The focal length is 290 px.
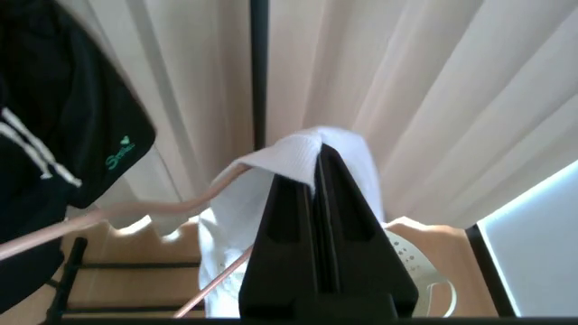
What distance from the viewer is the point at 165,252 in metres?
1.254

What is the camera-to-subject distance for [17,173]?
456mm

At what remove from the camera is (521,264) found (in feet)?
3.779

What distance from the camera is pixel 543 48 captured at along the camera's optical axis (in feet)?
2.024

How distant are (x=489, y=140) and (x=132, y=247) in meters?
1.382

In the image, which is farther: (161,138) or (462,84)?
(161,138)

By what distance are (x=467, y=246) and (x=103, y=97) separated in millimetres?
1584

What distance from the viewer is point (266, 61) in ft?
1.094

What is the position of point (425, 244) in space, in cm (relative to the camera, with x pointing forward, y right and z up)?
(140.7, 65.7, -38.6)

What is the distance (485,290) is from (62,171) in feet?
5.223

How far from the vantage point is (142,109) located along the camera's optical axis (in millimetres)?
730

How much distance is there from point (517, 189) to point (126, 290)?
60.97 inches

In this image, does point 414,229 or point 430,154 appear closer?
point 430,154

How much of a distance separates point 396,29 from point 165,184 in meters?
0.837

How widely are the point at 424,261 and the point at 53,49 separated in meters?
1.133

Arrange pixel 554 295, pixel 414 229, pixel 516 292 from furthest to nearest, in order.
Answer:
1. pixel 414 229
2. pixel 516 292
3. pixel 554 295

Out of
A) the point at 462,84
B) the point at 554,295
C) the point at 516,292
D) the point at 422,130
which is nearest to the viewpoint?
the point at 462,84

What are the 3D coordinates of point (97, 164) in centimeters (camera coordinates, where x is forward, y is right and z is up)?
(65.7, -42.3, -0.4)

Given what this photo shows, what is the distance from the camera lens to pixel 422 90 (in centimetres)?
71.2

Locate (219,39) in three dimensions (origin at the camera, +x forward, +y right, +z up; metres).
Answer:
(0.632, -0.145, 0.265)

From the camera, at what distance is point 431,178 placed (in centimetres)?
107.5

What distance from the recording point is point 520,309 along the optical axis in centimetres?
114.9
